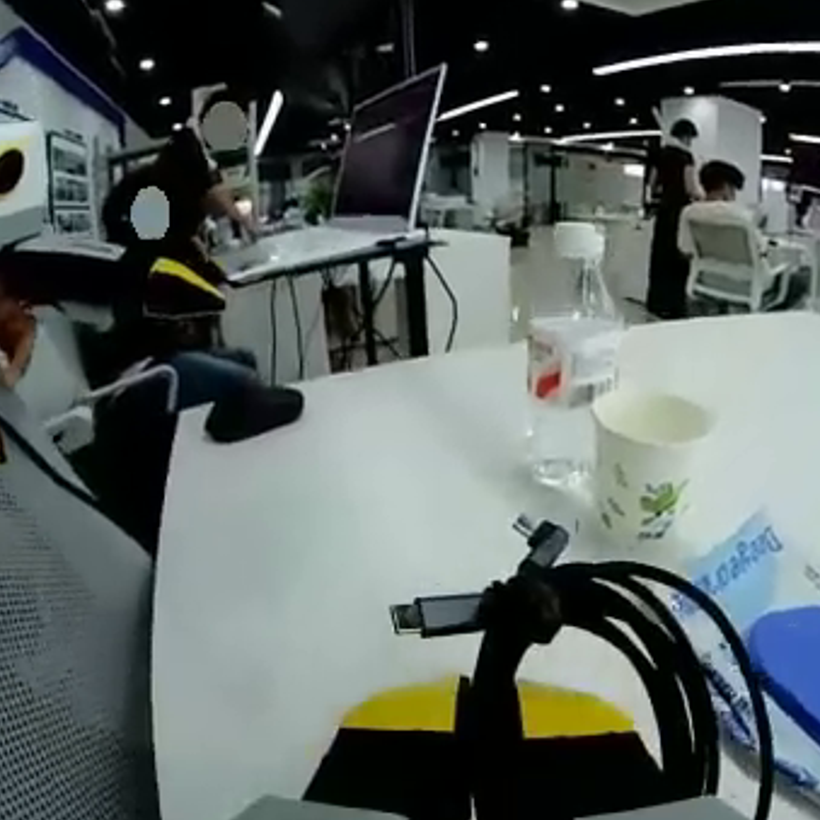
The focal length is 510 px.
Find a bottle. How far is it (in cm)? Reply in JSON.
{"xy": [572, 322], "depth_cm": 30.6}
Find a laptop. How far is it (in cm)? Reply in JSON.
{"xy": [385, 156], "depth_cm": 67.0}
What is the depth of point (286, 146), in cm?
448.5
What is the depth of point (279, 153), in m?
4.501
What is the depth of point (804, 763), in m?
0.156
